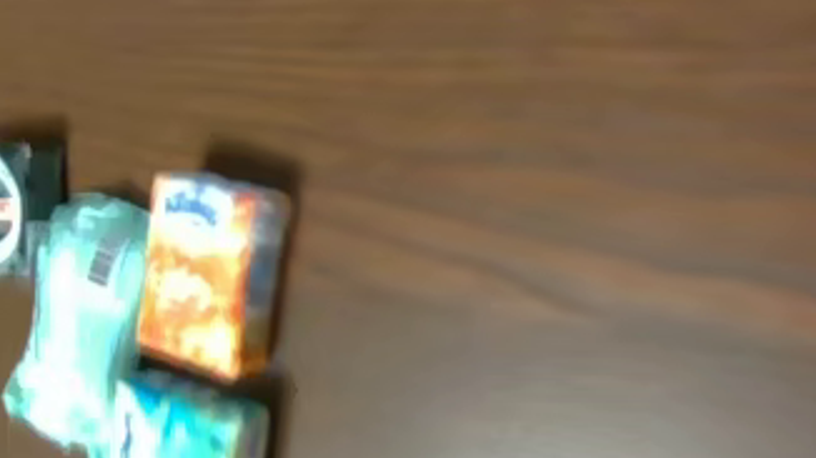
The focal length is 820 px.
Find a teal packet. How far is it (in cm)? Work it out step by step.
Location: (76, 359)
Endpoints: (53, 441), (113, 198)
Size in pixels = √((113 − 53)² + (441 − 198)²) = 250 px
Actual size ≈ 11.7 cm
Depth = focal length × actual size / size in pixels = 820 × 11.7 / 250 = 38.4 cm
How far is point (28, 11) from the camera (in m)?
0.405
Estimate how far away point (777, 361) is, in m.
0.240
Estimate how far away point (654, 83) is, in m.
0.251
